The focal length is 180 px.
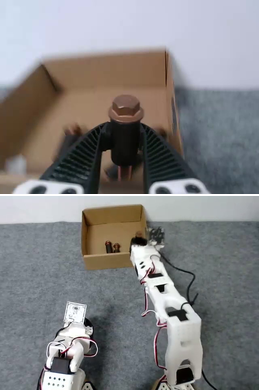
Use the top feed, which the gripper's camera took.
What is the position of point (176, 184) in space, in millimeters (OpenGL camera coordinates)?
(18, -36, -74)

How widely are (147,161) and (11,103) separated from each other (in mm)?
199

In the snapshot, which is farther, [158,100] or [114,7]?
[158,100]

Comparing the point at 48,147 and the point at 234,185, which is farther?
the point at 48,147

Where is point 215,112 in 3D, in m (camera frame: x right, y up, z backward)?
(0.105, -0.020, -0.234)

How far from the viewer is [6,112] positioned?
21.1 centimetres

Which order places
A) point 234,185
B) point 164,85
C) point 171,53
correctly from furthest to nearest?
1. point 164,85
2. point 171,53
3. point 234,185

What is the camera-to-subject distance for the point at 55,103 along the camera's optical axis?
0.279 metres

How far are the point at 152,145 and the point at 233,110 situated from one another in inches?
6.82

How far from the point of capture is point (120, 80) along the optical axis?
0.919ft

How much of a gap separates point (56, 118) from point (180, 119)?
16.8 centimetres

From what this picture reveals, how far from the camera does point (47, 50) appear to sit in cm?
29.2

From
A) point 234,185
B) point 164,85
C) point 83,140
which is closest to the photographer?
point 83,140

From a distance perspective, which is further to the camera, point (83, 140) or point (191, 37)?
point (191, 37)

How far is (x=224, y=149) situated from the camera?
0.193 meters

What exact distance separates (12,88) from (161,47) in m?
0.197

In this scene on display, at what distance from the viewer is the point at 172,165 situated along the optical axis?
89 millimetres

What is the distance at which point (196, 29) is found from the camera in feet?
0.752

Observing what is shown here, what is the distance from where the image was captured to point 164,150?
0.097 meters

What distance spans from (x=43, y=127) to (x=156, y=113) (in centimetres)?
15.2

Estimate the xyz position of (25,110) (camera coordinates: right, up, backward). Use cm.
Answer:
(-14.0, -1.7, -23.9)

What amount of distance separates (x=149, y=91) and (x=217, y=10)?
13.5 cm

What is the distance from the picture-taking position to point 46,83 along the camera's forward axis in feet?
0.927
